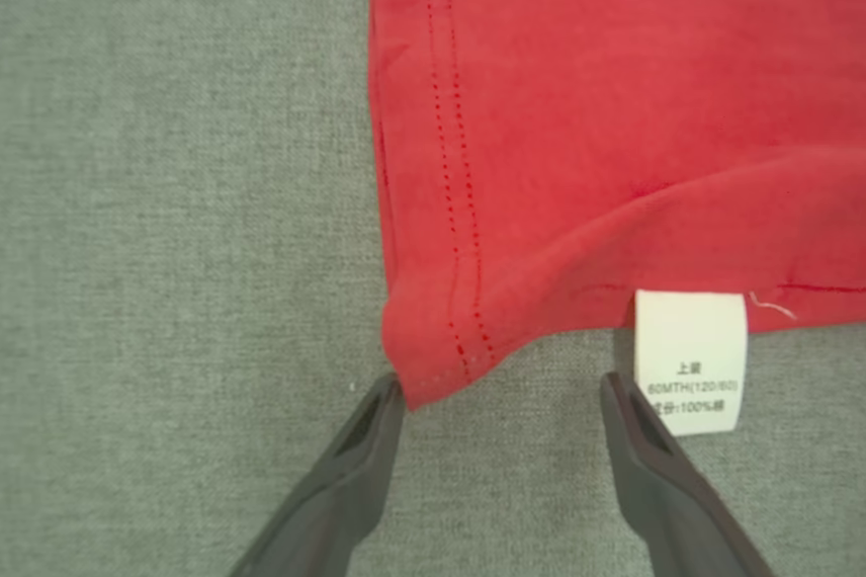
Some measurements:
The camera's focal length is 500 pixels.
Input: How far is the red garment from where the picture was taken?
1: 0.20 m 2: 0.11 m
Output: 2
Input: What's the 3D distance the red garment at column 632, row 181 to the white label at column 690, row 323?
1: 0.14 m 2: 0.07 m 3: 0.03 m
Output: 3
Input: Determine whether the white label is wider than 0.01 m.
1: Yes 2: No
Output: 1
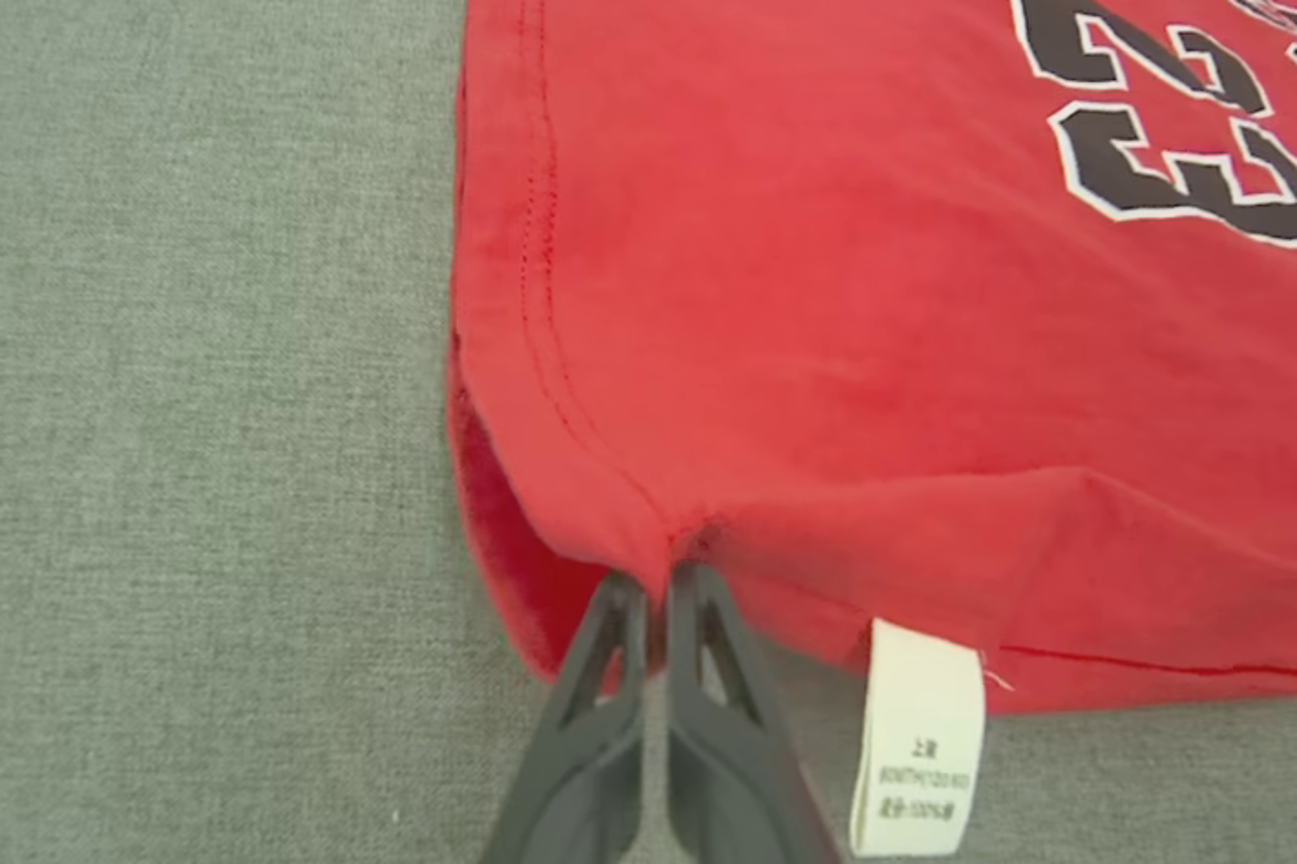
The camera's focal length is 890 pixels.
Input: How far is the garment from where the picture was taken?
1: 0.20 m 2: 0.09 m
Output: 1
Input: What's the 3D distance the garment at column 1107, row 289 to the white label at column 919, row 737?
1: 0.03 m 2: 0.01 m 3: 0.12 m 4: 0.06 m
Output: 3
